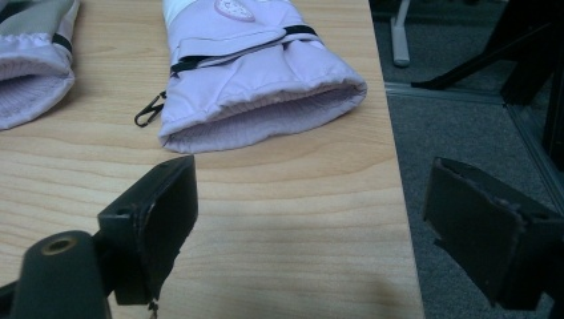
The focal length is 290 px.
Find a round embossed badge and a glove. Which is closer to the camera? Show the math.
Round embossed badge: at (240, 15), depth ~ 20.9 cm
Glove: at (261, 85), depth ~ 15.3 cm
Compare the depths: 15.3 < 20.9
Closer: glove
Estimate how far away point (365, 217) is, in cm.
13.6
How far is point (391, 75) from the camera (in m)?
1.26
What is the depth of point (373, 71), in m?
0.22
